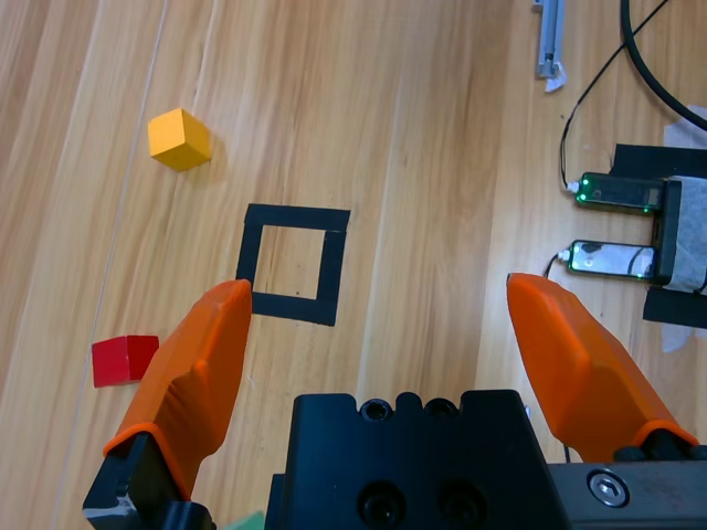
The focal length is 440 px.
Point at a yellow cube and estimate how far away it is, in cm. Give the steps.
Location: (178, 135)
Endpoints: (150, 151), (207, 129)
Size in pixels = √((207 − 150)² + (151 − 129)²) = 61 px
True size ≈ 5.9 cm
Distance = focal length × true size / size in pixels = 440 × 5.9 / 61 = 42.6 cm
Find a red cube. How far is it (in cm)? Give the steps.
Location: (122, 358)
Endpoints: (123, 337), (129, 382)
Size in pixels = √((129 − 123)² + (382 − 337)²) = 45 px
True size ≈ 3.9 cm
Distance = focal length × true size / size in pixels = 440 × 3.9 / 45 = 38.1 cm
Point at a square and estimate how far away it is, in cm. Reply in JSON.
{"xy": [320, 309], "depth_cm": 37.4}
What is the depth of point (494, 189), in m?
0.348
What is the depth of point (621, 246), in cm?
30.4
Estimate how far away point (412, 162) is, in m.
0.372
